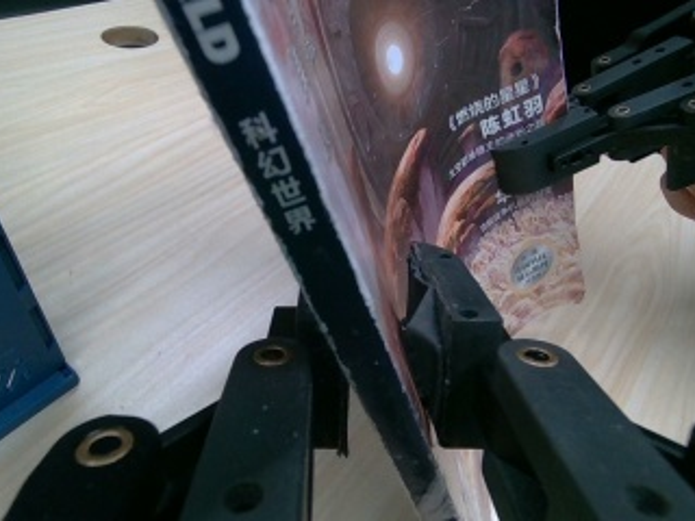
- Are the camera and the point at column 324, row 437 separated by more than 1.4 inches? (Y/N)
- Y
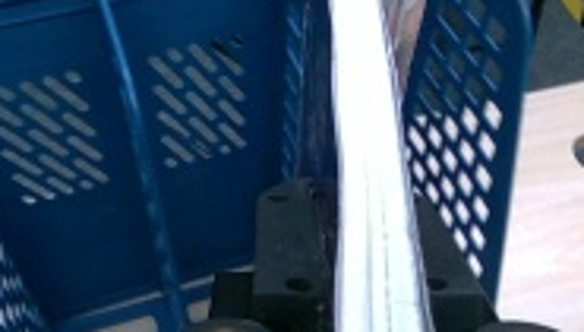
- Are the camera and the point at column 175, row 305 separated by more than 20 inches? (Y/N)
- N
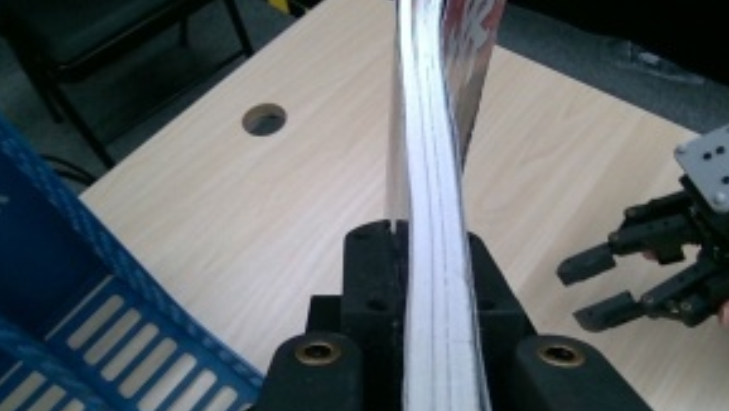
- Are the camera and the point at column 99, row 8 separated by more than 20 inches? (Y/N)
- Y
